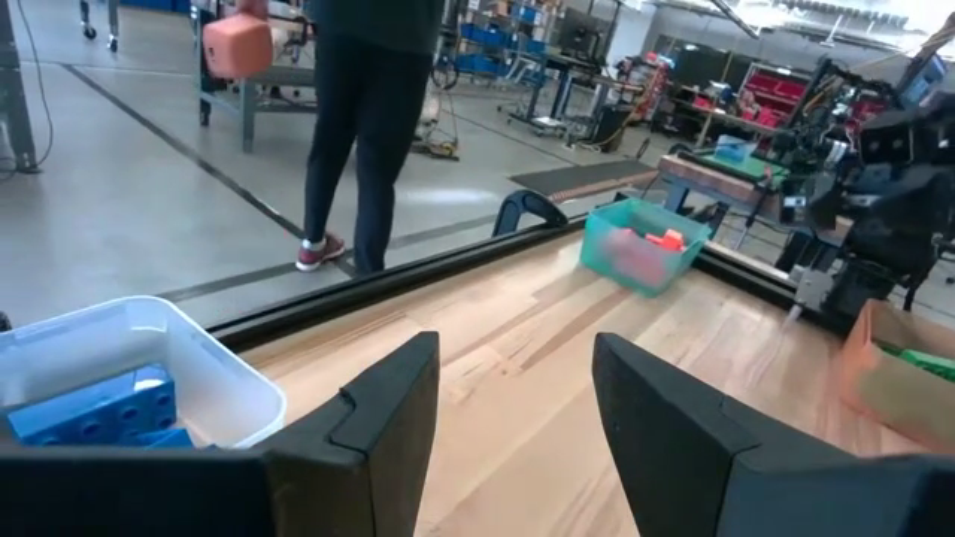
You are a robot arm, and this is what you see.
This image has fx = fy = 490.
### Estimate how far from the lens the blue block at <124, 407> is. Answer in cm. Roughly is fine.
From where the picture was taken, the blue block at <124, 407> is about 24 centimetres away.

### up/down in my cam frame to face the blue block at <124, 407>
In the gripper's camera frame, the direction toward the blue block at <124, 407> is down.

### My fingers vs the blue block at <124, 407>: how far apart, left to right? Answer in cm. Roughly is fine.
Compared with the fingertips, the blue block at <124, 407> sits off to the side by 19 centimetres left.

